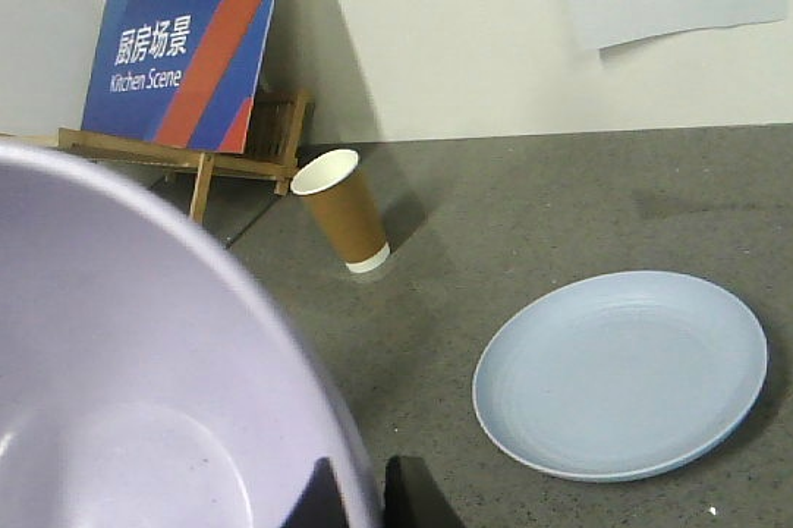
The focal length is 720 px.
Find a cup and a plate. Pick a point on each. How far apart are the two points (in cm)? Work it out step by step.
Cup: at (330, 182), depth ≈ 88.1 cm
Plate: at (626, 373), depth ≈ 59.4 cm
Gap across the image ≈ 34.2 cm
Depth gap = 88.1 - 59.4 = 28.7 cm
Distance = sqrt(gap across the image^2 + depth gap^2) = sqrt(34.2^2 + 28.7^2) = 44.6 cm
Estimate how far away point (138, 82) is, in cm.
120.6
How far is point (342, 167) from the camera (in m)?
0.869
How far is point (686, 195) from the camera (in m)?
0.745
